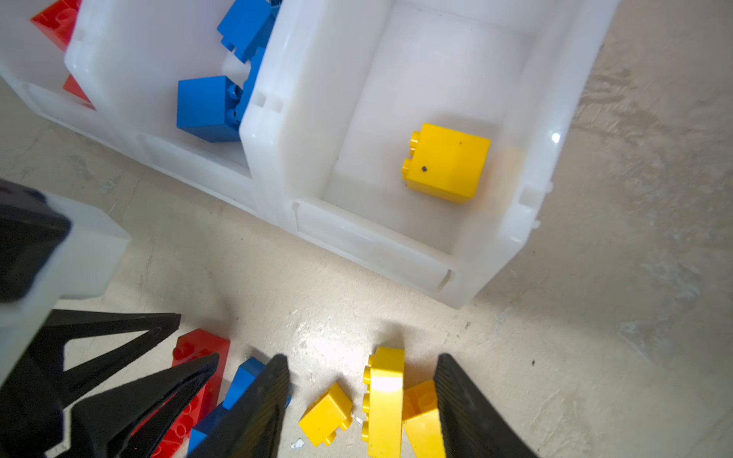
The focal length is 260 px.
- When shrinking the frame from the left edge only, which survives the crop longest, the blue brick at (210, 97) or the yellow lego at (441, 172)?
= the yellow lego
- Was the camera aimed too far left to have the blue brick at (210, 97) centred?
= no
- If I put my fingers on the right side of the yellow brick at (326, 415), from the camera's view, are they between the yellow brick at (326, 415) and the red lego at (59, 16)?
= no
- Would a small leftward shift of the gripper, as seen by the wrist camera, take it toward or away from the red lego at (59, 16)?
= toward
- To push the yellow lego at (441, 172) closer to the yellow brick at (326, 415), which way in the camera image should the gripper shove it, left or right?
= left
